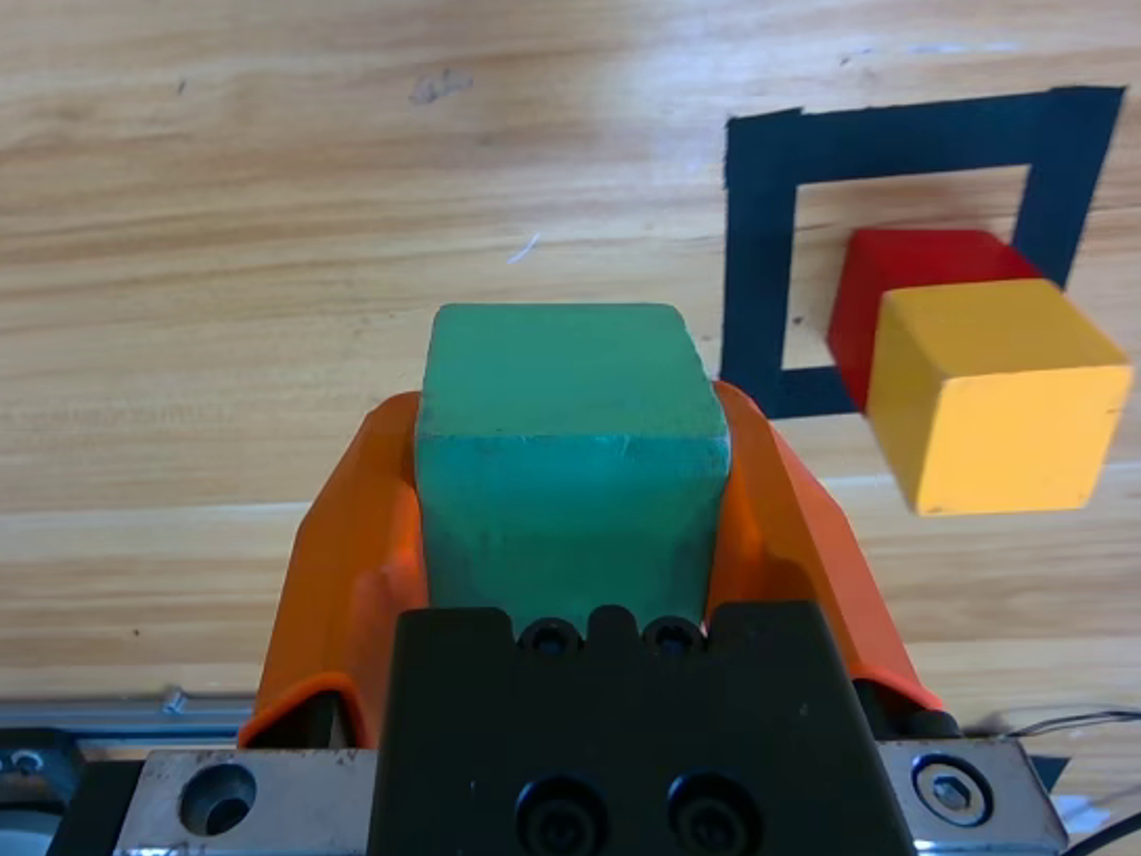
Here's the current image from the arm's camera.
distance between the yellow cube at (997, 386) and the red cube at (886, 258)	6.0 centimeters
